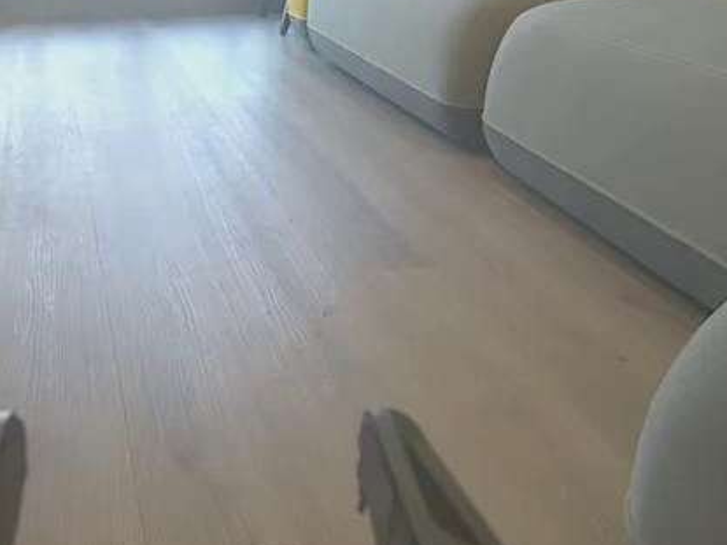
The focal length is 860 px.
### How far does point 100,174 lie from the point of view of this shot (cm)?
173.3

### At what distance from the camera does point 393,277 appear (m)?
1.388

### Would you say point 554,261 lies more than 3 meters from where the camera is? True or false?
False

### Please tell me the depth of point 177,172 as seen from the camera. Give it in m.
1.755

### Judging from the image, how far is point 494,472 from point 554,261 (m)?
0.580

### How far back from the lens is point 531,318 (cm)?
129.9

